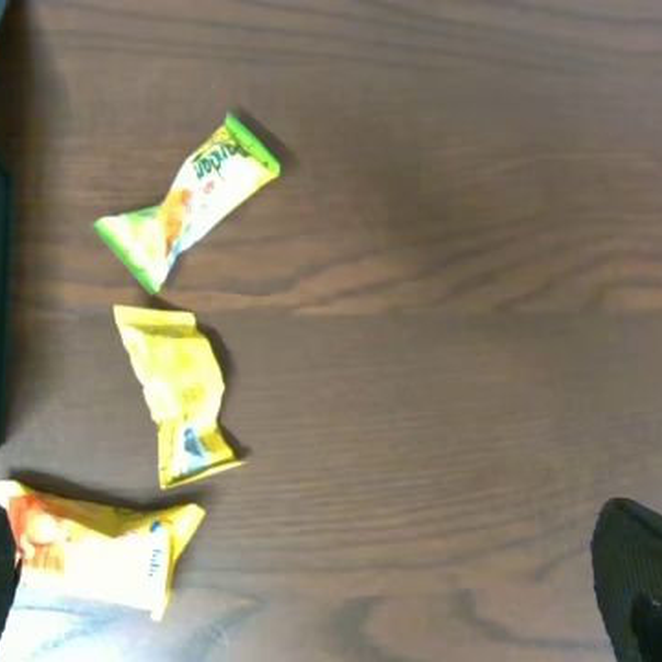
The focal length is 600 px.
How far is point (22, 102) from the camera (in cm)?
41.1
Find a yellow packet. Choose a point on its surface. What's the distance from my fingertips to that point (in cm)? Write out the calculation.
Where the fingertips would meet: pixel (293, 547), depth ≈ 9.5 cm
Yellow packet: pixel (171, 352), depth ≈ 35.5 cm
Forward = object depth - fingertip depth = 35.5 - 9.5 = 26.0 cm
Right of the fingertips ≈ -7.2 cm
Down from the fingertips ≈ -2.0 cm
Total distance = √(forward² + right² + down²) = √(26.0² + (-7.2)² + (-2.0)²) = 27.1 cm
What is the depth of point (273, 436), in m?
0.38
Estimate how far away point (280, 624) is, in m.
0.36
